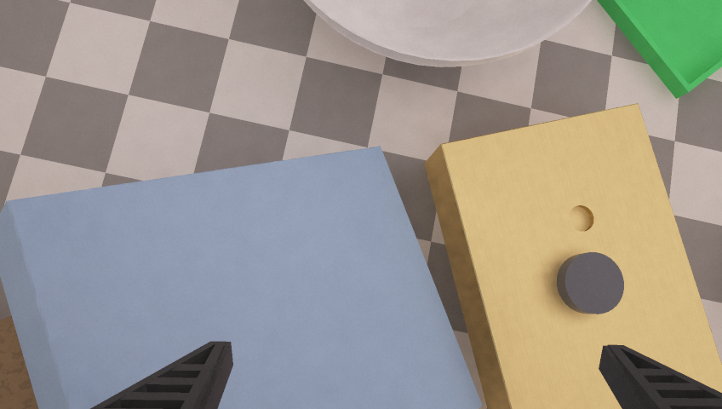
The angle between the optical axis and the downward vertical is 11°.
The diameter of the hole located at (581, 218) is 1.3 centimetres.
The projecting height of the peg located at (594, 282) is 0.9 centimetres.
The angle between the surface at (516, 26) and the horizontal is 49°.
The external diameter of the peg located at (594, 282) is 2.9 centimetres.
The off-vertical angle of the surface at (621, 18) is 0°.
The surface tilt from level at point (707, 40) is 0°.
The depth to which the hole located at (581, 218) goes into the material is 0.4 centimetres.
